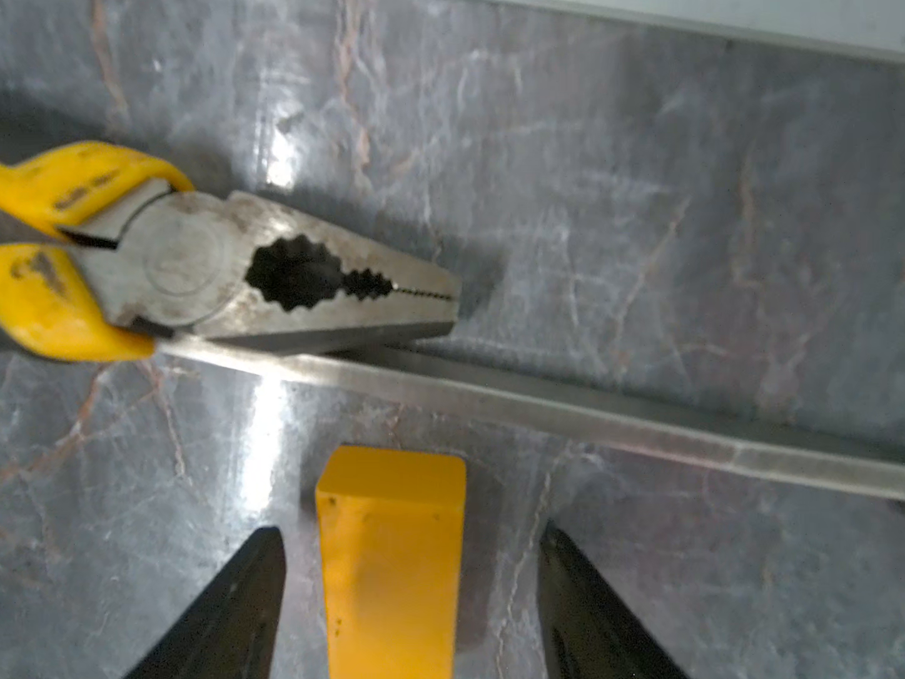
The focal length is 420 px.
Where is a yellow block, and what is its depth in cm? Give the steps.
Location: (389, 495)
Edges: (323, 574), (459, 574)
Size in the image = 459 - 323 = 136 px
True size ≈ 2.8 cm
Distance = focal length * true size / size in the image = 420 * 2.8 / 136 = 8.6 cm
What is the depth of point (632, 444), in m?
0.074
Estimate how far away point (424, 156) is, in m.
0.073
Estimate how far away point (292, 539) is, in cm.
10.6
